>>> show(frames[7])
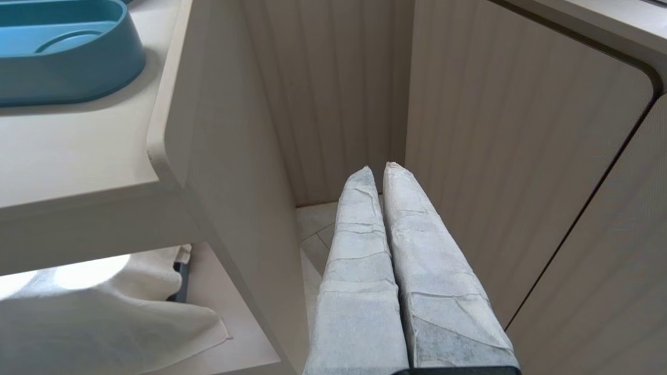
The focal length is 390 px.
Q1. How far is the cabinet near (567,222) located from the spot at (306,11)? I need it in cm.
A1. Straight line: 69.9 cm.

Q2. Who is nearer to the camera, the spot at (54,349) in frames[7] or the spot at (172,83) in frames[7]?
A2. The spot at (172,83) in frames[7] is closest.

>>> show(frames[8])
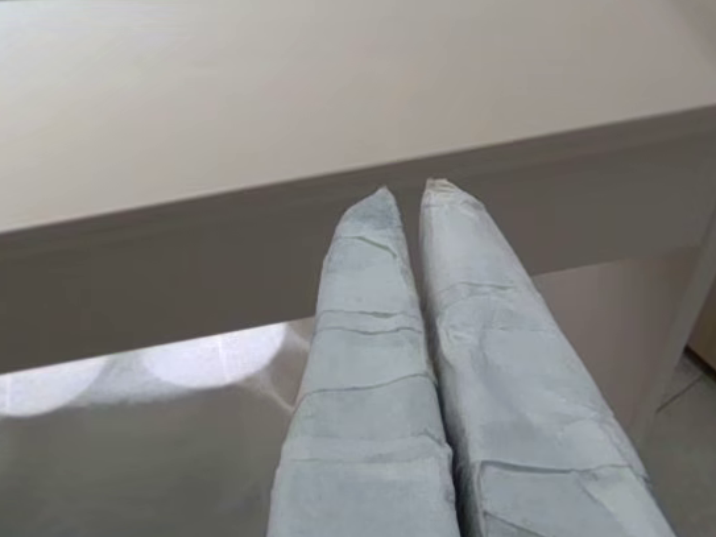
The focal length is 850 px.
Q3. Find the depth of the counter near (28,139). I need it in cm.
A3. It's roughly 32.3 cm from the lens.

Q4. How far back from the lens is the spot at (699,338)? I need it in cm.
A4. 120.7 cm, roughly.

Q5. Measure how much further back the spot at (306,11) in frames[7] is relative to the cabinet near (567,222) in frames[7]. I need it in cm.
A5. Approximately 32.3 cm.

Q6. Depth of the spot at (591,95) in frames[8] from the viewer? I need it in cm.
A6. Depth: 32.0 cm.

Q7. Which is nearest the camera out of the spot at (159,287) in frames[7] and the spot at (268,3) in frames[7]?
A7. The spot at (159,287) in frames[7] is nearer the lens.

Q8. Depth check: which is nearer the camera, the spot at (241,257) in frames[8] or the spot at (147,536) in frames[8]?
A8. The spot at (241,257) in frames[8], it seems.

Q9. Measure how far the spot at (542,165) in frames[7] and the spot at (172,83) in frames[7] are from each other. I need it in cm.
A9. The distance is about 51.3 cm.

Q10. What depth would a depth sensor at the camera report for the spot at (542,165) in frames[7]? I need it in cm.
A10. It's 57.3 cm away.

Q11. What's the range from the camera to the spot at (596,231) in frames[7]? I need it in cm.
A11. It's 54.1 cm away.

